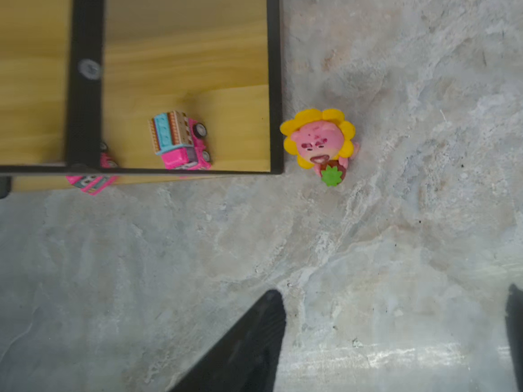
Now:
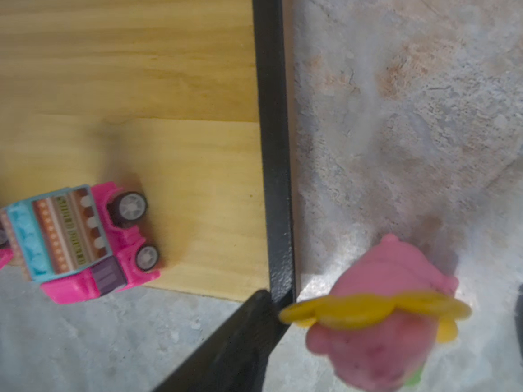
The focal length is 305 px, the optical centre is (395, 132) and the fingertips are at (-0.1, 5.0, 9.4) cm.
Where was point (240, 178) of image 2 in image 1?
[257, 111]
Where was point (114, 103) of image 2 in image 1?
[195, 84]
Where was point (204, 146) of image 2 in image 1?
[240, 98]
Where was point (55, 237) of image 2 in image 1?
[175, 128]
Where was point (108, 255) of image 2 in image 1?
[192, 146]
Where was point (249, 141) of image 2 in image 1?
[263, 93]
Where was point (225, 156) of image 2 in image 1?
[250, 102]
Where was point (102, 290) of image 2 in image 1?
[188, 160]
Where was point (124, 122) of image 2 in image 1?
[199, 93]
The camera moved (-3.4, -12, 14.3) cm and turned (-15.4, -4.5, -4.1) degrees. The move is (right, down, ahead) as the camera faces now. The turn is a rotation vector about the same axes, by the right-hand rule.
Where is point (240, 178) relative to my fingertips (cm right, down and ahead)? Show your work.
Same point in image 1: (257, 111)
Lens distortion: small
Corrected for the turn = (257, 111) rotated by (15.4, 4.5, 4.1) degrees = (283, 18)
Shift in y = 18 - 178 = -160 px
Pixels from centre = 18 - 132 = -114 px
Depth = (focal length * move down - pixels from centre * move ahead) / shift = (305 * (-12) - (-114) * 14.3) / (-160) = (-3660 - (-1630.2)) / (-160) = -2029.8 / (-160) = 12.7 cm
Right of the camera = (x - centre x) * depth / focal length = (240 - 395) * 12.7 / 305 = -6.5 cm
Down from the camera = (y - centre y) * depth / focal length = (178 - 132) * 12.7 / 305 = 1.9 cm
From the fingertips = (right, down, depth) - fingertips = (-6.5, 1.9, 12.7) - (-0.1, 5.0, 9.4) = (-6.4, -3.1, 3.3) cm
Is that point where the fingertips would close? no
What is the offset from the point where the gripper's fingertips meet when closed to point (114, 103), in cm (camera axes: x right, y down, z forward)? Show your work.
Same point in image 1: (195, 84)
Lens distortion: small
Corrected for the turn = (195, 84) rotated by (15.4, 4.5, 4.1) degrees = (219, -16)
Shift in y = -16 - 103 = -119 px
Pixels from centre = -16 - 132 = -148 px
Depth = (focal length * move down - pixels from centre * move ahead) / shift = (305 * (-12) - (-148) * 14.3) / (-119) = (-3660 - (-2116.4)) / (-119) = -1543.6 / (-119) = 13.0 cm
Right of the camera = (x - centre x) * depth / focal length = (114 - 395) * 13.0 / 305 = -12.0 cm
Down from the camera = (y - centre y) * depth / focal length = (103 - 132) * 13.0 / 305 = -1.2 cm
From the fingertips = (right, down, depth) - fingertips = (-12.0, -1.2, 13.0) - (-0.1, 5.0, 9.4) = (-11.9, -6.2, 3.6) cm
Is that point where the fingertips would close? no
